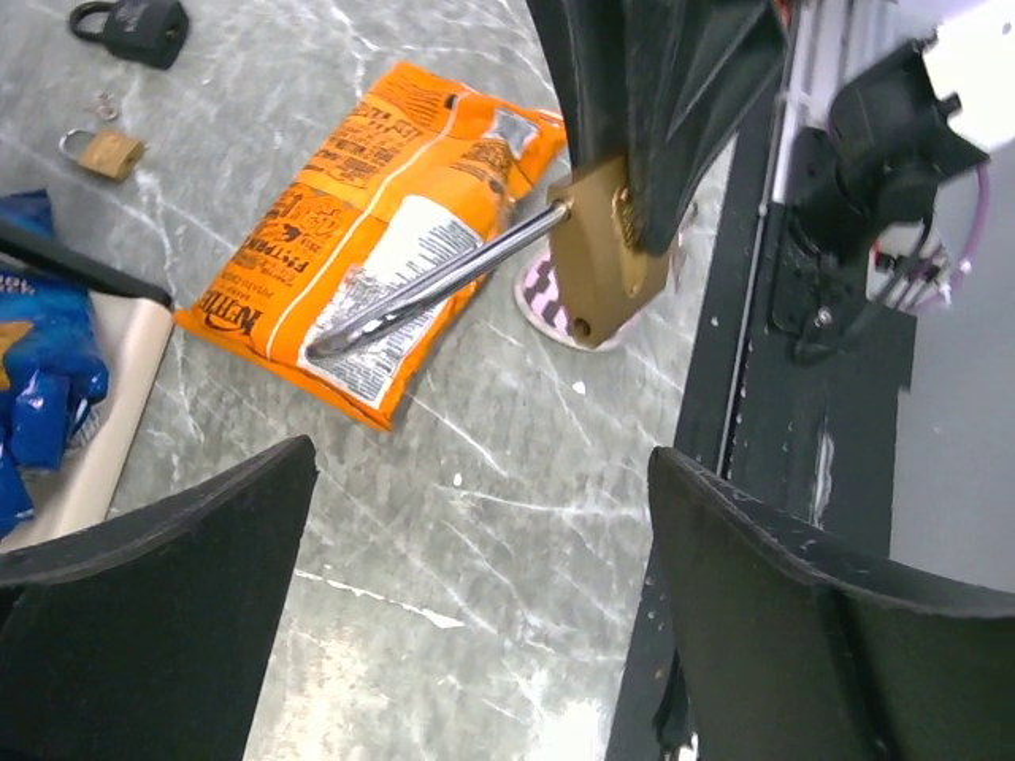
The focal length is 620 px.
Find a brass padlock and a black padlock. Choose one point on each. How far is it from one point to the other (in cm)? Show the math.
Brass padlock: at (111, 151), depth ≈ 46.1 cm
Black padlock: at (143, 30), depth ≈ 48.4 cm
Offset in the image plane ≈ 10.4 cm
Depth offset = 48.4 - 46.1 = 2.3 cm
Straight-line distance = √(offset in the image plane² + depth offset²) = √(10.4² + 2.3²) = 10.7 cm
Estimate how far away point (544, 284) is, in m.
0.443
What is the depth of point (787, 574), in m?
0.076
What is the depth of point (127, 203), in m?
0.460
